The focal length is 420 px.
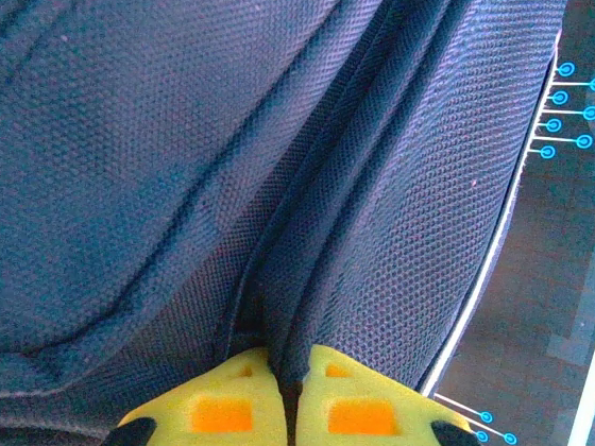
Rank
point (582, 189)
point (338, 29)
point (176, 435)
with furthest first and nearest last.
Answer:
point (582, 189)
point (338, 29)
point (176, 435)

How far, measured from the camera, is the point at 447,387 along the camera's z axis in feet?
2.33

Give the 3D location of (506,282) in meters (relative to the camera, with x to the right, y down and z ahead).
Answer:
(0.318, 0.091, 0.636)

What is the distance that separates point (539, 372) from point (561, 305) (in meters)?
0.11

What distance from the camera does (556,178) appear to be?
1.909 feet

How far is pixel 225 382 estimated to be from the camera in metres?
0.07

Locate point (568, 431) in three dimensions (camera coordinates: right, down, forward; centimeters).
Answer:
(39.9, 30.7, 61.4)

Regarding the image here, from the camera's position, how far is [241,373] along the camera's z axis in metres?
0.08

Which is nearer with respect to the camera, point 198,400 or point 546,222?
point 198,400

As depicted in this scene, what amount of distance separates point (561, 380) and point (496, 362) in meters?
0.09

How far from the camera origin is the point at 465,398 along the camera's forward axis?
2.286ft

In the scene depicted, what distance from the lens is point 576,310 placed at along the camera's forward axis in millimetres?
588

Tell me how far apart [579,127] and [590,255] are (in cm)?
17.3

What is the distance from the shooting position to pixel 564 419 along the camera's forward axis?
0.61m

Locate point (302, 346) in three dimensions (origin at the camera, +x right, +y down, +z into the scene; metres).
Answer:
(0.001, 0.023, 0.078)

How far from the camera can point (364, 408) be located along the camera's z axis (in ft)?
0.23

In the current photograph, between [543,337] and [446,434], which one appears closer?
[446,434]

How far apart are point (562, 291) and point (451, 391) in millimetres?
251

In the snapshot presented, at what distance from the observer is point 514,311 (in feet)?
2.08

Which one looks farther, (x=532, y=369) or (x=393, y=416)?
(x=532, y=369)

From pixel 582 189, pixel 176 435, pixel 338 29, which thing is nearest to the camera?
pixel 176 435

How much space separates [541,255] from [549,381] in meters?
0.19

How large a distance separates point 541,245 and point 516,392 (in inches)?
9.29
